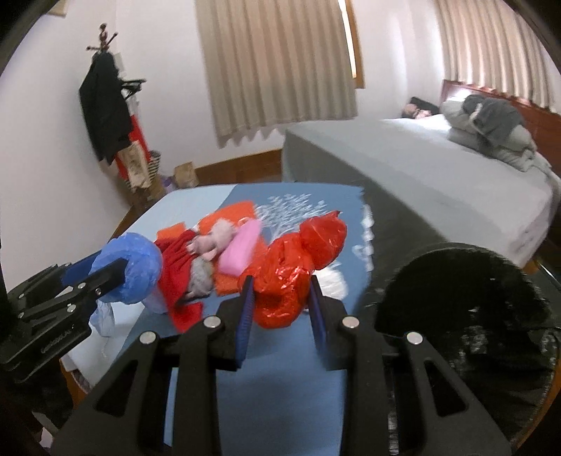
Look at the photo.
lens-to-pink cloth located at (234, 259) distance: 28.2 centimetres.
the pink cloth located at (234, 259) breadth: 3.5 centimetres.
